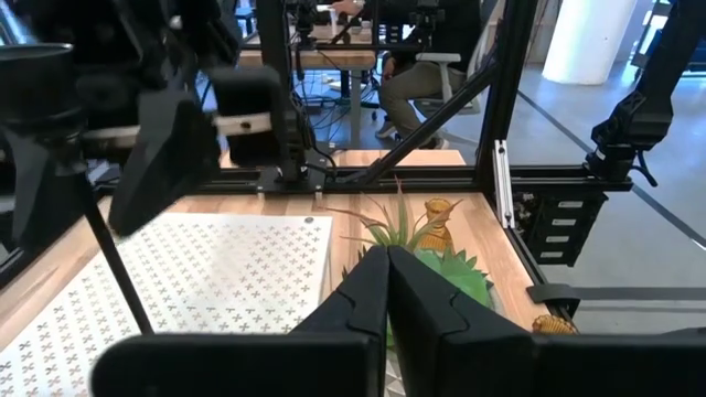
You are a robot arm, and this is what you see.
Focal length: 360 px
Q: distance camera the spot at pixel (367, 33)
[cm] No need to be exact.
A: 218 cm
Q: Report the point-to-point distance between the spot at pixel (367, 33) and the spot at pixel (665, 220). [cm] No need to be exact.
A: 213 cm
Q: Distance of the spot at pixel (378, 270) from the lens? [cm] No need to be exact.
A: 9 cm
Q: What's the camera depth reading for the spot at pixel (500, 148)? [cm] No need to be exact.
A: 66 cm
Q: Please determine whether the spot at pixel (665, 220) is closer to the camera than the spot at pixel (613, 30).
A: Yep
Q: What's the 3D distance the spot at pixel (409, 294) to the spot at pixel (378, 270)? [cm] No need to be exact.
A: 1 cm
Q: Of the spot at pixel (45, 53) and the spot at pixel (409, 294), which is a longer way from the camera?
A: The spot at pixel (45, 53)
